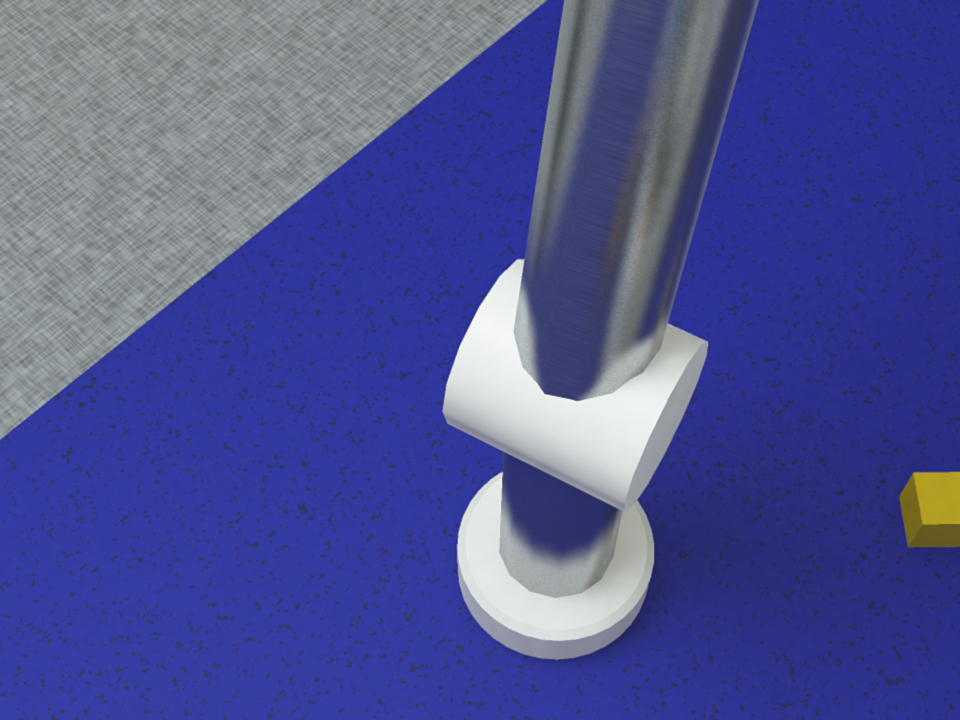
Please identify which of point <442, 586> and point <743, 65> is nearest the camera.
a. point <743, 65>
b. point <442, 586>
b.
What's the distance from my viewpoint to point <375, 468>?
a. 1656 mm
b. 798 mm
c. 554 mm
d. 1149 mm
b.
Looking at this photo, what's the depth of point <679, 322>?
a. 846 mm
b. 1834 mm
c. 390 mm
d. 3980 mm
a.
